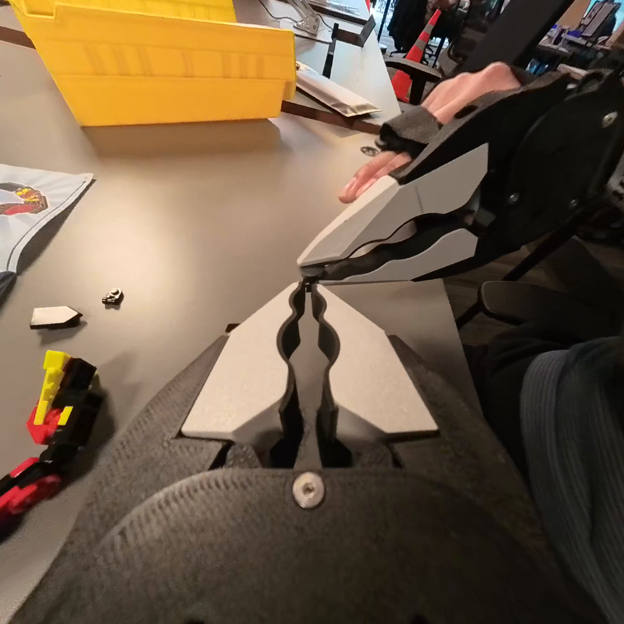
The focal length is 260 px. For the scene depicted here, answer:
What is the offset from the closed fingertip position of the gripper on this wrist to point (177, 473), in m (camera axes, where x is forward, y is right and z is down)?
(-0.096, -0.029, 0.050)

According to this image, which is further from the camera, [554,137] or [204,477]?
[554,137]

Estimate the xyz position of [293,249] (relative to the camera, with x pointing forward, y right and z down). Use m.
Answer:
(0.253, -0.017, -0.060)

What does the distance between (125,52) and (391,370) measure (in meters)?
0.416

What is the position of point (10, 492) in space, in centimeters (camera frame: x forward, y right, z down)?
(10.6, -12.2, 7.3)

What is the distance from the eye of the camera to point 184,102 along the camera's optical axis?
0.340 m

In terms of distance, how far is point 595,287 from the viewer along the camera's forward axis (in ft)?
4.945

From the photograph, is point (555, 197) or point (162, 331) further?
point (162, 331)

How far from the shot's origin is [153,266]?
0.689 feet

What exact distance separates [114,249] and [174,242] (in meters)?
0.044

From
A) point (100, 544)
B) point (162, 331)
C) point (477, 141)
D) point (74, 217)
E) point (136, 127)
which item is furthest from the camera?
point (136, 127)

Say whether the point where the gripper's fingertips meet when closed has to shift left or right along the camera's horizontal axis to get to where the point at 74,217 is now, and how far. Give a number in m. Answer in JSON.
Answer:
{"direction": "left", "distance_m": 0.204}

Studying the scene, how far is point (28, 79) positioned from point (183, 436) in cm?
57.0

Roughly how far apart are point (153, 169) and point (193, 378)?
305mm

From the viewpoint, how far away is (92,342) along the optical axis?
16.7 cm

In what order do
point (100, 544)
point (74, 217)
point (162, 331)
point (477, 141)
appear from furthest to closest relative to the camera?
point (74, 217) > point (162, 331) > point (477, 141) > point (100, 544)

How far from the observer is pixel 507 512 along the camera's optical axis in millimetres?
51

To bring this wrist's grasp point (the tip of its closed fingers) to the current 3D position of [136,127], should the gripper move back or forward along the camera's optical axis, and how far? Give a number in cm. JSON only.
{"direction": "forward", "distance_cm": 18.0}

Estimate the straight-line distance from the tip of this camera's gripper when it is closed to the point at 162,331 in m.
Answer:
0.110

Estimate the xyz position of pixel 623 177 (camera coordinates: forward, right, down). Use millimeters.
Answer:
(126, 149, -65)

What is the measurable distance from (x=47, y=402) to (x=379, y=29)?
226.38 inches

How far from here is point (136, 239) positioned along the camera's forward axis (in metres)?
0.223

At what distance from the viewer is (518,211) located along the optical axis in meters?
0.138

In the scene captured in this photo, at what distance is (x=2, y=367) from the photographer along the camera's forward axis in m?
0.149

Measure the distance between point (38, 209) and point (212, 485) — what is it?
28.8 cm

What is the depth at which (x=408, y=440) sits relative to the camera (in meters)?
0.063
